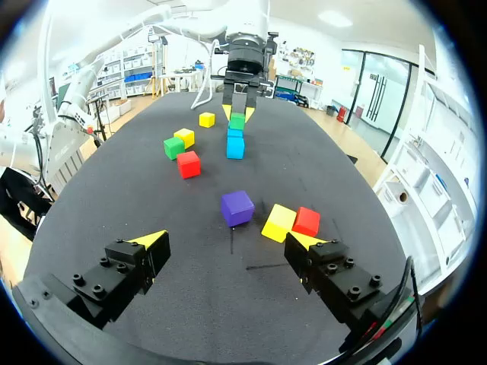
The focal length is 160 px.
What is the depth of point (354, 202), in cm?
24.0
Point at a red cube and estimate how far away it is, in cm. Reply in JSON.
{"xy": [188, 161], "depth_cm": 23.6}
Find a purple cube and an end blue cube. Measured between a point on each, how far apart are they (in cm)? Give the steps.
Purple cube: at (237, 205), depth ≈ 18.1 cm
End blue cube: at (236, 144), depth ≈ 28.9 cm
Difference in the image plane ≈ 9.3 cm
Depth difference = 28.9 - 18.1 = 10.8 cm
Straight-line distance = sqrt(difference in the image plane^2 + depth difference^2) = sqrt(9.3^2 + 10.8^2) = 14.3 cm
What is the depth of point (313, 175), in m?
0.29
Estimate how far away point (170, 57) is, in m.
3.09
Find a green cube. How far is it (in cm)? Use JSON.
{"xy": [173, 144], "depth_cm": 26.9}
